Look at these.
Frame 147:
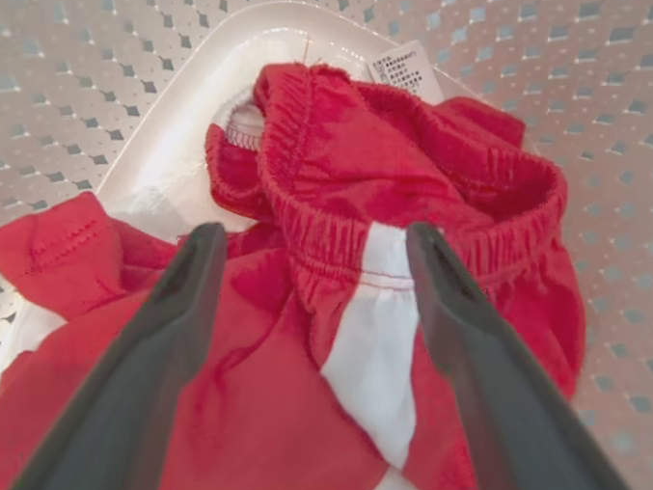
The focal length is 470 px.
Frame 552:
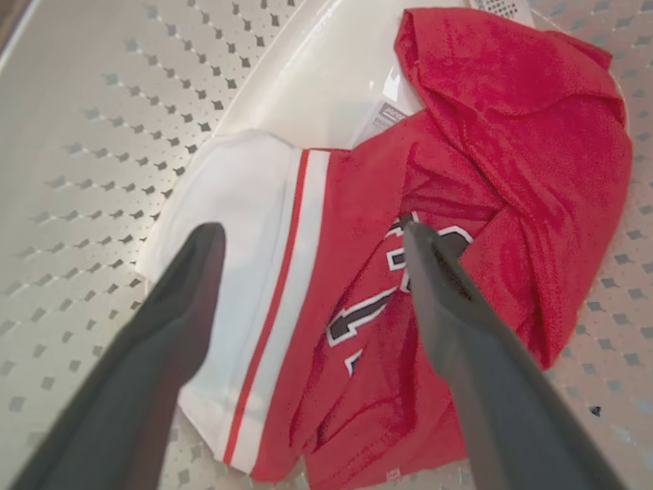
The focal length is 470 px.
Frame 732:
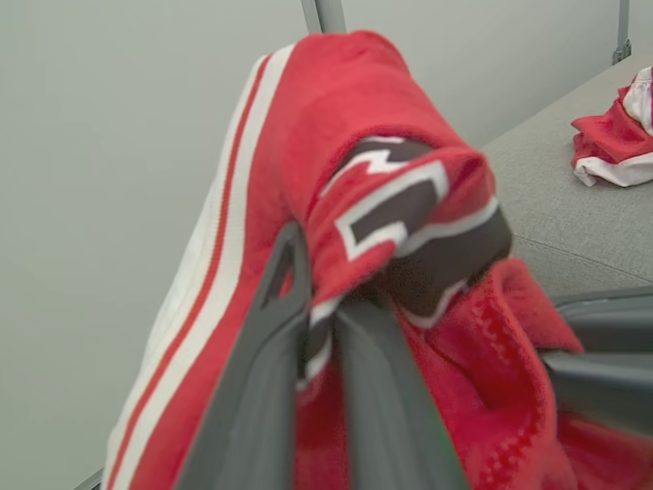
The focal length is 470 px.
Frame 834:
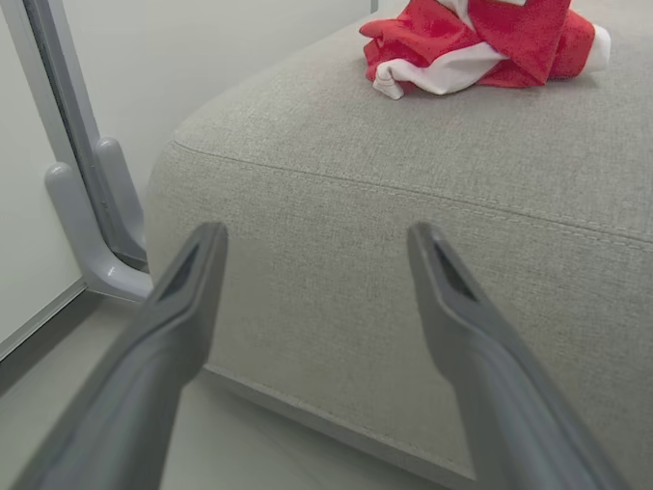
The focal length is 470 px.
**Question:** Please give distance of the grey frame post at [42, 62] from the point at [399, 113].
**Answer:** 18.0 in

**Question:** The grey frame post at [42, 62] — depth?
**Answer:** 21.5 in

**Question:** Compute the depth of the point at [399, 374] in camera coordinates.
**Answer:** 13.9 in

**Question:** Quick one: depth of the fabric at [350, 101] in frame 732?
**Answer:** 3.9 in

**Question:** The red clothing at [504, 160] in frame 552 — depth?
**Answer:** 8.0 in

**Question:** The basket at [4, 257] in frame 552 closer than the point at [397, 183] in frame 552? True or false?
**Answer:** True

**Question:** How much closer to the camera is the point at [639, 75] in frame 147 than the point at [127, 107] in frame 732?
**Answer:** 17.9 in

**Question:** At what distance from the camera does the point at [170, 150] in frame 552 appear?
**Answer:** 8.8 in

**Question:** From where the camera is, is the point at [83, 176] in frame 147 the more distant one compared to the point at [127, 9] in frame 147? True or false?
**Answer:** True

